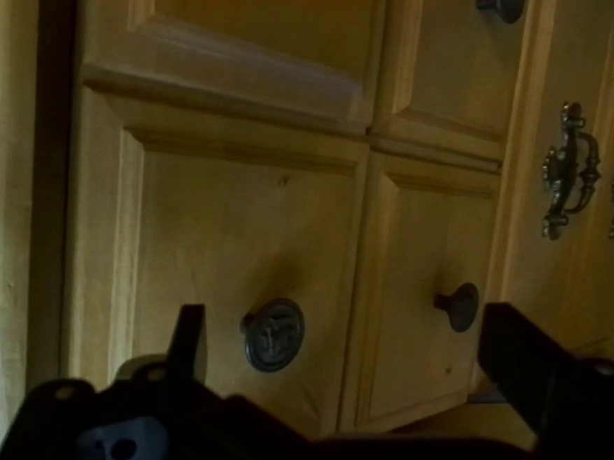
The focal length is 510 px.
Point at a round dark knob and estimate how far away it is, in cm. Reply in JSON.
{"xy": [275, 334], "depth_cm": 21.1}
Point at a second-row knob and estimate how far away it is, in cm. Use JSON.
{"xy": [460, 307], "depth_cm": 31.4}
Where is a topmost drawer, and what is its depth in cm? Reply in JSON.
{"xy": [231, 223], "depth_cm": 21.0}
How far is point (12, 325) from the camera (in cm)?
16.3
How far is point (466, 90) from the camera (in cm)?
31.4
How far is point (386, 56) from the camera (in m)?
0.261
